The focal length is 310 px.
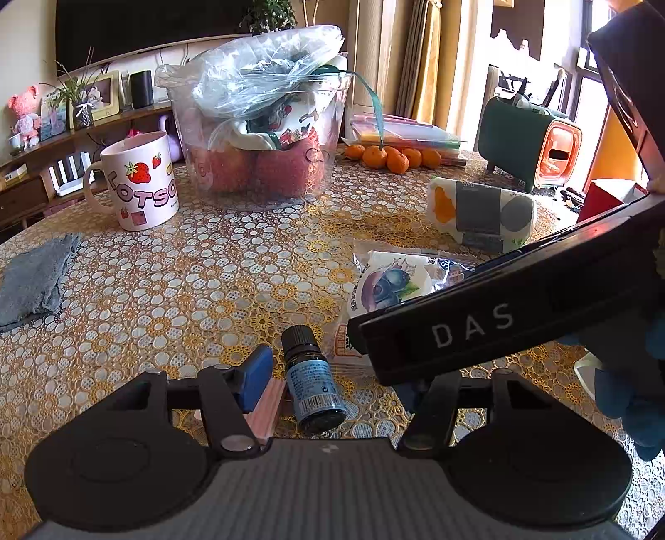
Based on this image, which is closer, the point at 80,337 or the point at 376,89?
the point at 80,337

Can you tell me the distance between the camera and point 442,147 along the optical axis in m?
0.480

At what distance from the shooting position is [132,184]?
0.263 metres

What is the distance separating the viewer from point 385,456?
0.056 metres

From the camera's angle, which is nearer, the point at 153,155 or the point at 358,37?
the point at 153,155

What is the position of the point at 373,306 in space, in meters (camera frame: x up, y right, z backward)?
(-0.017, 0.025, -0.171)

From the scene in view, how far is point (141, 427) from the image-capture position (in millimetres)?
58

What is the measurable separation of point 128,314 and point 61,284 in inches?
4.42

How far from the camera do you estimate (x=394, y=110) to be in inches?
60.09

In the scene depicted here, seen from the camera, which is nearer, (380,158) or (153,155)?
(153,155)

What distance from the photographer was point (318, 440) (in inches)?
2.41

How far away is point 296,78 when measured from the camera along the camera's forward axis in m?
0.292

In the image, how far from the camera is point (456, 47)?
1.187 m

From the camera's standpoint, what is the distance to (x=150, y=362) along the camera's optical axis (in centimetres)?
17.6

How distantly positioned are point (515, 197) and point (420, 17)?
1562mm

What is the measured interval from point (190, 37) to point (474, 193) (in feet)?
5.739

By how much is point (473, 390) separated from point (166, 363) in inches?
6.95

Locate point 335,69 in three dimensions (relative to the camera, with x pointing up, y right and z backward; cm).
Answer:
(24.4, 0.8, -30.9)

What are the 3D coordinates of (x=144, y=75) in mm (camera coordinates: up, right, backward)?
(1070, -980, -1179)

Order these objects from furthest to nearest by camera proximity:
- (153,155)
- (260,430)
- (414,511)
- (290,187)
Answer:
1. (290,187)
2. (153,155)
3. (260,430)
4. (414,511)

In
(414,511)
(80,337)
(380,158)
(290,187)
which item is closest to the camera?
(414,511)

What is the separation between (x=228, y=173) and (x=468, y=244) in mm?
266

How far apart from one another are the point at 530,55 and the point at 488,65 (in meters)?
0.628
